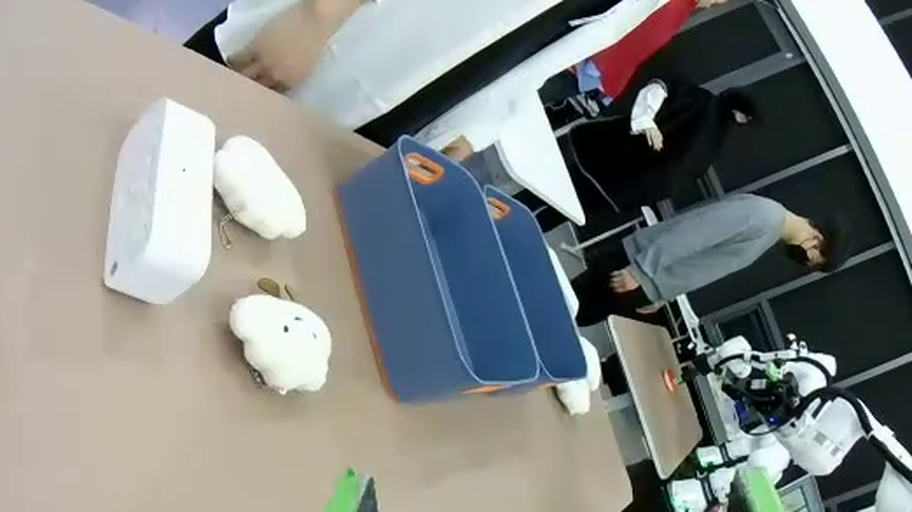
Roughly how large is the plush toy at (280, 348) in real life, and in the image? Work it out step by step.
Actual size ~ 7.1 cm
Opposite edges: (280, 299), (280, 392)
Apparent size = 392 - 299 = 93 px
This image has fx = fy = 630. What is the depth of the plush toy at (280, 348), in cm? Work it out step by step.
Distance from the camera = focal length * actual size / apparent size = 630 * 7.1 / 93 = 48.1 cm
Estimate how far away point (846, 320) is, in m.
4.53
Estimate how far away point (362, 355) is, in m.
0.60
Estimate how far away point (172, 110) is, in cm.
37.0
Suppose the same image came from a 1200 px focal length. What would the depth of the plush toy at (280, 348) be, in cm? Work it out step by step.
Distance from the camera = focal length * actual size / apparent size = 1200 * 7.1 / 93 = 91.6 cm
